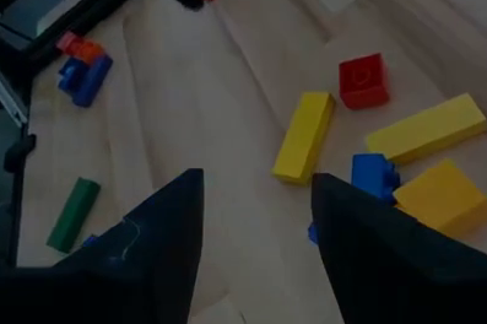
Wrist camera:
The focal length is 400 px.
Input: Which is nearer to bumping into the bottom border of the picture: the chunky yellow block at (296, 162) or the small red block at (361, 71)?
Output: The chunky yellow block
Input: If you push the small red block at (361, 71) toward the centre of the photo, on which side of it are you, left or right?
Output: Right
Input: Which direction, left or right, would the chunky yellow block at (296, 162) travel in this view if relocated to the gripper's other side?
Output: Left
